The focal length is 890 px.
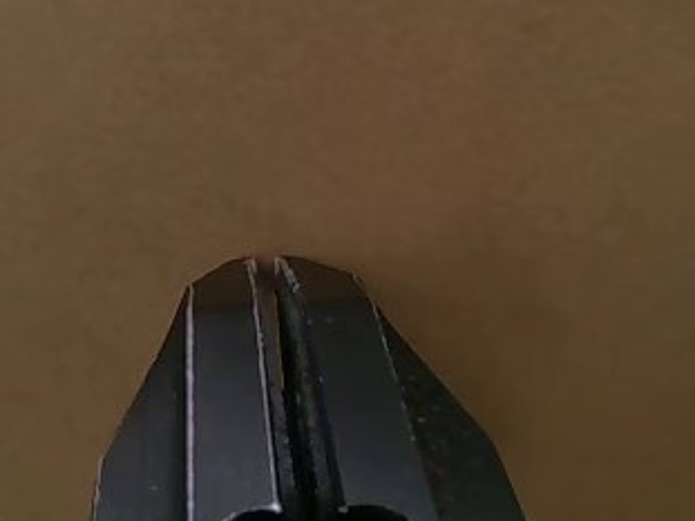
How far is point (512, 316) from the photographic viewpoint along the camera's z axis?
0.337 ft

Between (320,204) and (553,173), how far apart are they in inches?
0.96

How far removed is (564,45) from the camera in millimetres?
91

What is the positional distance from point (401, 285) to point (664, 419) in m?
0.03

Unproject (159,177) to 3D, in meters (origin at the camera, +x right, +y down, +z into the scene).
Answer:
(-0.021, -0.009, 0.096)

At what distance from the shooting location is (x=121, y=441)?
69mm

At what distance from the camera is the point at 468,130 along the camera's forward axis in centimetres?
9.5

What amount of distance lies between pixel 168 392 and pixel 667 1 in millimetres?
60

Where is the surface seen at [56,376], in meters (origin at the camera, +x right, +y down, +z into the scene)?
(-0.036, 0.015, 0.106)

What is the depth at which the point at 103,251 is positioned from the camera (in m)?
0.10

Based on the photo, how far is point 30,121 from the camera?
92mm

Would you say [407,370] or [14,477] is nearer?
[407,370]

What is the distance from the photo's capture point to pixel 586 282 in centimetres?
10.1

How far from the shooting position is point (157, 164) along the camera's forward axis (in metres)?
0.10

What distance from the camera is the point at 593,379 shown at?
106mm

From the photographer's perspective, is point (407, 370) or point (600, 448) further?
point (600, 448)

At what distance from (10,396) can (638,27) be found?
0.08 m

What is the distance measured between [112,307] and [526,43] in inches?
2.13

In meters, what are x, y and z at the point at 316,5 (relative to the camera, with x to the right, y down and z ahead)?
(-0.003, -0.026, 0.089)

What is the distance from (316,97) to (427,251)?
0.02 m
